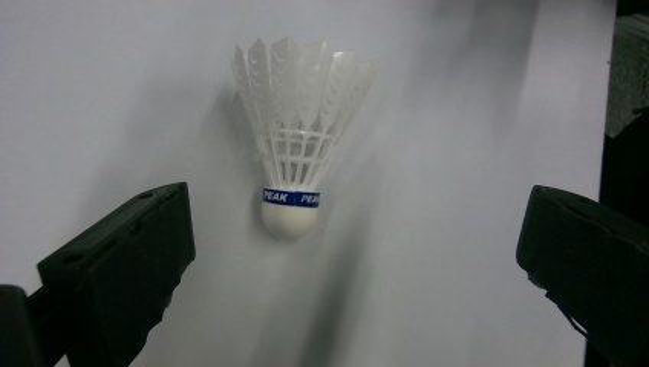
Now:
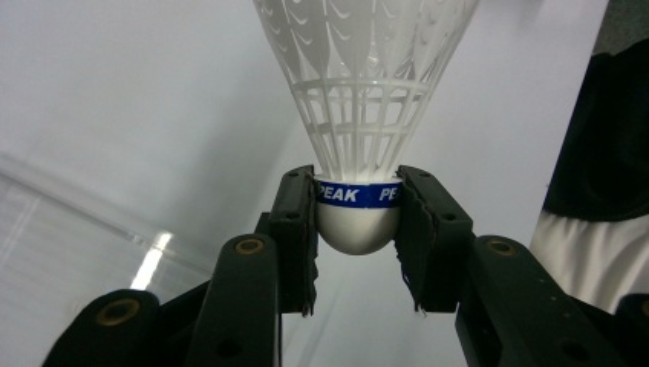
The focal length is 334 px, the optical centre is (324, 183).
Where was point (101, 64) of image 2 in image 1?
out of view
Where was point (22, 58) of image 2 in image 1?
out of view
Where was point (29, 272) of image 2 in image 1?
out of view
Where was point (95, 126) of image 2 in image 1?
out of view
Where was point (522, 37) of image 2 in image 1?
[503, 147]
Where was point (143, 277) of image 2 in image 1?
out of view
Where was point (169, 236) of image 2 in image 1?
out of view
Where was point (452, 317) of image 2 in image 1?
out of view
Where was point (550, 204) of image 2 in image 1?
out of view
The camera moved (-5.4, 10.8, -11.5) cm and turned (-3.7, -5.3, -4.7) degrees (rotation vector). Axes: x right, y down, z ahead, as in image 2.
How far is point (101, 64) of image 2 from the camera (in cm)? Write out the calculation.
Same point in image 1: out of view, so can't triangulate
Estimated depth ~ 27.0 cm
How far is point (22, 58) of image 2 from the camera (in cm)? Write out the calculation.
Same point in image 1: out of view, so can't triangulate
Estimated depth ~ 26.7 cm
